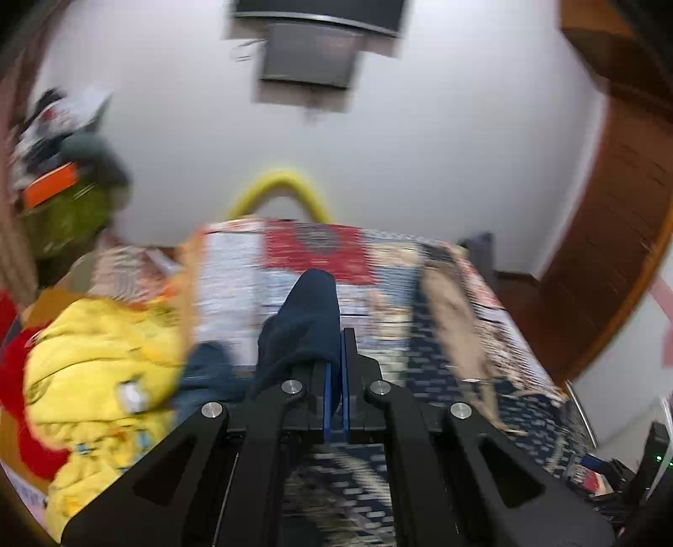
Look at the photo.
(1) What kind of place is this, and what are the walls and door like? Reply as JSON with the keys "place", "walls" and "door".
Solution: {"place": "bedroom", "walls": "white", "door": "brown"}
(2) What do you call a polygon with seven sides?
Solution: A heptagon
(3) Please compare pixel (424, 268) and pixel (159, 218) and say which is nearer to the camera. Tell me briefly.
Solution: Pixel (424, 268) is closer to the camera.
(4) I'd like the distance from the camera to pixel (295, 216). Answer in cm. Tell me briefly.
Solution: 125.0 centimeters or so.
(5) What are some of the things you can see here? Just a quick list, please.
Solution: Patterned bedding, yellow fabric, dark cloth, brown door, yellow arch, gripper
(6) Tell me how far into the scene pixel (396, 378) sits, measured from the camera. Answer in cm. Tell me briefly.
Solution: Depth: 36.1 centimeters.
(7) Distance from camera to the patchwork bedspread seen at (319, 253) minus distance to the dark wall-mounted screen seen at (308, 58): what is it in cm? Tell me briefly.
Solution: Depth difference is -23.0 centimeters.
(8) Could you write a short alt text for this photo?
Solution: A gripper holds up a dark piece of cloth over a patterned bed in a cluttered room.
